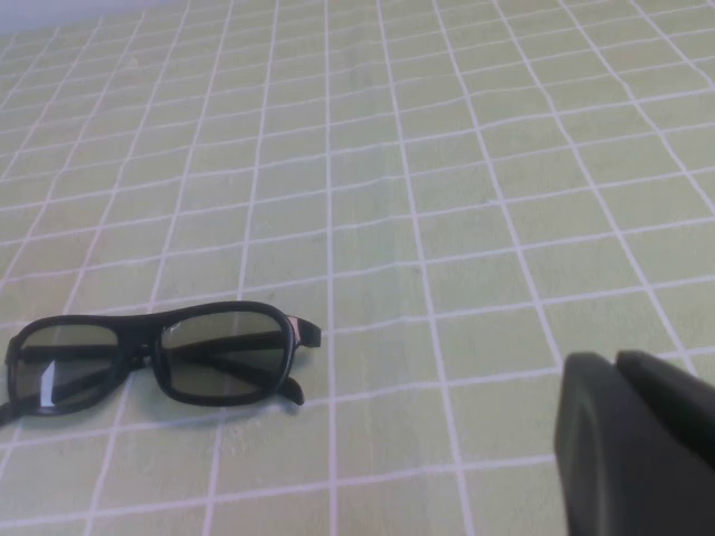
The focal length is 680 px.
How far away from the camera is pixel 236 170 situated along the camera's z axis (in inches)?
18.68

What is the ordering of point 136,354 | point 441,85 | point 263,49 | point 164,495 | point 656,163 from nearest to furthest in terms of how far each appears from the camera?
point 164,495, point 136,354, point 656,163, point 441,85, point 263,49

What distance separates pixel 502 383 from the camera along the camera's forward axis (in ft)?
0.984

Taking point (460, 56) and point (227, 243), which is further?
point (460, 56)

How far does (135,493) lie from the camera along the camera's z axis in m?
0.284

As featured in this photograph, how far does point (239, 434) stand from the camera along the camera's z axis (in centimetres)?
30.1

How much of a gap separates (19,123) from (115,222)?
0.227 m

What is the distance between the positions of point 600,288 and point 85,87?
0.509 m

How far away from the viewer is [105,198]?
1.556 ft

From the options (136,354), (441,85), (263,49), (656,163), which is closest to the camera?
(136,354)

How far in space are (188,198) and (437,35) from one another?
0.271 m

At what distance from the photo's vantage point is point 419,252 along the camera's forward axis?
375 mm

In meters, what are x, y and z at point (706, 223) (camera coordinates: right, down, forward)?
(0.182, -0.030, 0.354)

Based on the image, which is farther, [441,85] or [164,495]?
[441,85]

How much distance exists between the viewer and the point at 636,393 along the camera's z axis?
99mm

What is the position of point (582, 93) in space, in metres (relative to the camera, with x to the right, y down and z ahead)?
(0.157, -0.131, 0.472)

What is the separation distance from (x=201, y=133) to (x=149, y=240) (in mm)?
135

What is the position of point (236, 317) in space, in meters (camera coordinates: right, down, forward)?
(-0.058, 0.017, 0.328)

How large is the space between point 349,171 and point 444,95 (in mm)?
109

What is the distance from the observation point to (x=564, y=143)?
43.0 cm

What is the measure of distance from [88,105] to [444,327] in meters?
0.426

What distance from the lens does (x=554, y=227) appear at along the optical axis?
0.372m

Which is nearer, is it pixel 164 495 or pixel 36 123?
pixel 164 495
